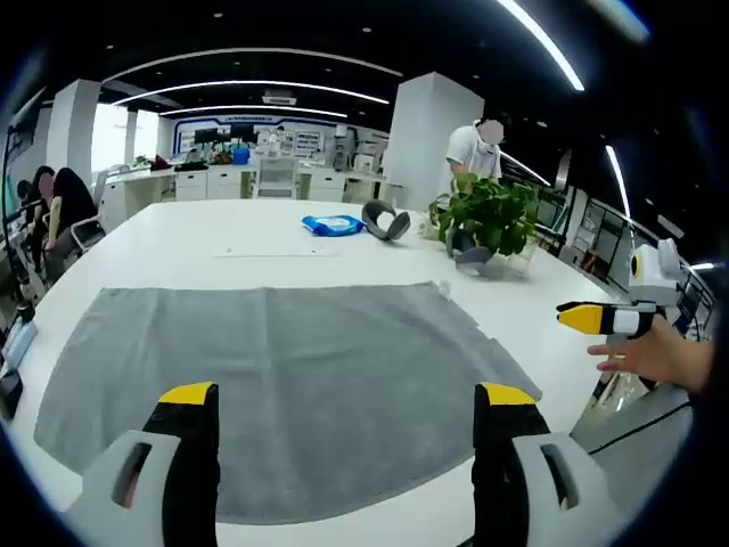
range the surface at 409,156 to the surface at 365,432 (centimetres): 349.4
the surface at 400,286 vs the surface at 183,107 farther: surface at 183,107
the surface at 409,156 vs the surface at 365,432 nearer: surface at 365,432
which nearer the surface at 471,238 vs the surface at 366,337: surface at 366,337
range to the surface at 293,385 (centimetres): 23.8
